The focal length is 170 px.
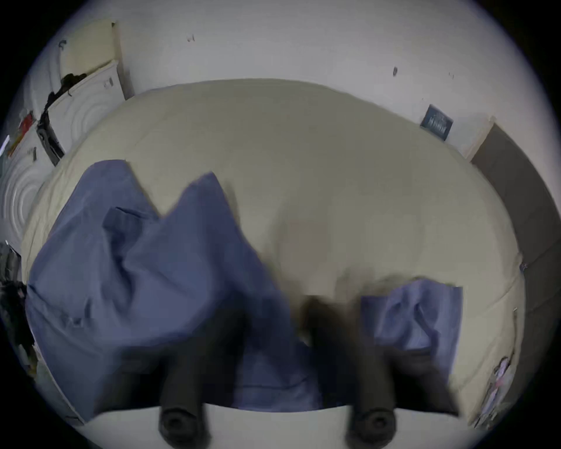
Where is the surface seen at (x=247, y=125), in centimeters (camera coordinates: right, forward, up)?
(-5.4, 24.0, 16.5)

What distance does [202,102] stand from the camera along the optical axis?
0.308 meters

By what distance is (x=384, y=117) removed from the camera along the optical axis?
0.480 metres

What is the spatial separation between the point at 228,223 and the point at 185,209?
4.8cm

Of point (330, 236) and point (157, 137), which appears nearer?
point (330, 236)

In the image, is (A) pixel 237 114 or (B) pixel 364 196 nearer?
(B) pixel 364 196

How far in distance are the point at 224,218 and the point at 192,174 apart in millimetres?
76

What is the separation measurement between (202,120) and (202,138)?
0.254 ft

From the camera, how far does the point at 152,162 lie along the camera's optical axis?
6.80 inches

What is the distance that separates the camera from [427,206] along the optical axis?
196 mm

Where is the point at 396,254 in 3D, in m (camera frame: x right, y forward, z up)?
(0.121, 0.145, -0.031)

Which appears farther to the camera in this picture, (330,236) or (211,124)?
(211,124)

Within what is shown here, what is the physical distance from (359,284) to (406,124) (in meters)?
0.831

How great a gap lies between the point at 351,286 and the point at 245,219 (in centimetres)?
10.7

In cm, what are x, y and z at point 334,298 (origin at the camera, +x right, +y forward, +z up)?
(4.2, 11.8, -5.8)

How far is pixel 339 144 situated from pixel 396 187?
0.115 metres

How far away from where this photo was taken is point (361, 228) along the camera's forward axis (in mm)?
156

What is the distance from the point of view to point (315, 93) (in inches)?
18.57

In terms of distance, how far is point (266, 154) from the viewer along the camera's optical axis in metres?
0.198

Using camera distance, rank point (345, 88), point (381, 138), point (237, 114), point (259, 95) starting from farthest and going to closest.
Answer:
1. point (345, 88)
2. point (259, 95)
3. point (381, 138)
4. point (237, 114)

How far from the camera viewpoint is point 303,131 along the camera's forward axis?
0.810 ft

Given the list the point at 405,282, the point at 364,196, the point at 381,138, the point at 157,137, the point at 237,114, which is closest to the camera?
the point at 405,282

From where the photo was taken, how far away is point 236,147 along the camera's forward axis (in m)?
0.200
